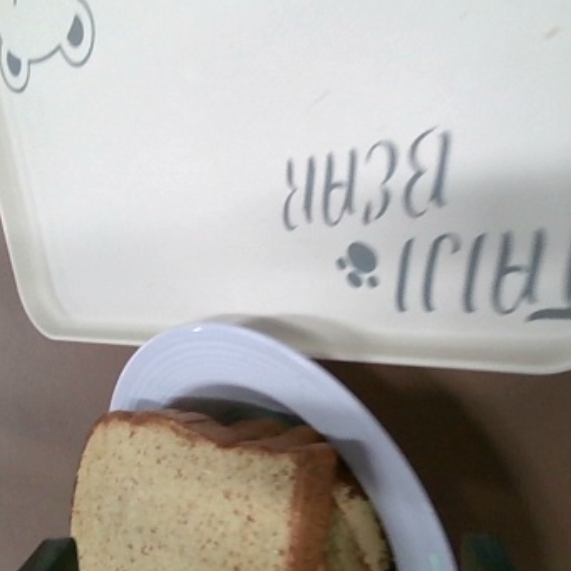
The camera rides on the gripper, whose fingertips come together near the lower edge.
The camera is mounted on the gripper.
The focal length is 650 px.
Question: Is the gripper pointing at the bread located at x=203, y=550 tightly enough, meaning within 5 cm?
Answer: No.

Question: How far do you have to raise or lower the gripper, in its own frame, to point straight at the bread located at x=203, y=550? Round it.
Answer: Down: 0.05 m.

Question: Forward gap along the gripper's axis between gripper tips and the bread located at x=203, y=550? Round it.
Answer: Approx. 0.10 m.

